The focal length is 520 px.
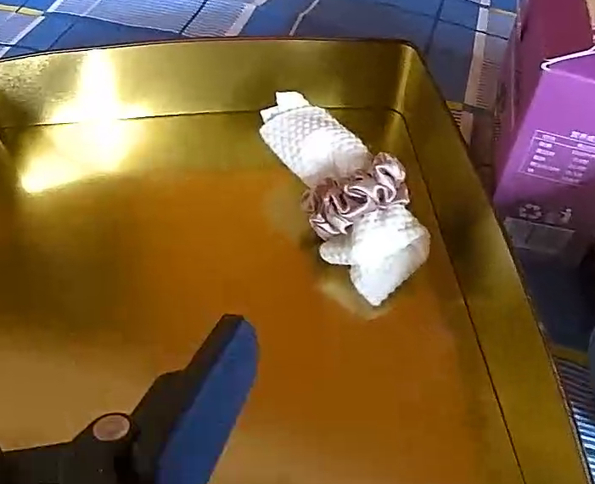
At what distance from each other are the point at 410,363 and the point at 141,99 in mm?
209

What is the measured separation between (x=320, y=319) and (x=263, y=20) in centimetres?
24.2

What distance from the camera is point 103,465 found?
0.244ft

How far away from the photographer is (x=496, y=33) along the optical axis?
0.375 meters

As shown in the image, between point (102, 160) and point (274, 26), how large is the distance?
0.165m

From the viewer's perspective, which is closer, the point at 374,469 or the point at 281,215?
the point at 374,469

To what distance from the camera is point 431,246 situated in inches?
9.92

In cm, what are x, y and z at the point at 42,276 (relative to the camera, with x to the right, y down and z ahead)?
(-12.9, 2.0, 24.1)

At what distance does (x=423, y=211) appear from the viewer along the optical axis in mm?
264

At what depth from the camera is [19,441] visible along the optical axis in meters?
0.192

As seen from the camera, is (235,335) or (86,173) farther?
(86,173)

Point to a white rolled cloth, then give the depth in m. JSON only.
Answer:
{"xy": [317, 144], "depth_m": 0.252}

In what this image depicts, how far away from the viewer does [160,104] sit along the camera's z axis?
297mm

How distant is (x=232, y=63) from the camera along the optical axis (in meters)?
0.282

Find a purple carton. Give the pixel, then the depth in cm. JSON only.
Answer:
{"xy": [584, 114], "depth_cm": 16.8}

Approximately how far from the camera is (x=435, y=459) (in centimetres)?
19.2

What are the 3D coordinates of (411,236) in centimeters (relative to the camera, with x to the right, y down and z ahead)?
(5.0, -0.2, 22.7)

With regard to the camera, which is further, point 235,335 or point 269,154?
point 269,154

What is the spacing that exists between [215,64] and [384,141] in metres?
0.108

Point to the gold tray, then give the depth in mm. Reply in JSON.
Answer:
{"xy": [506, 270], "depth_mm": 191}
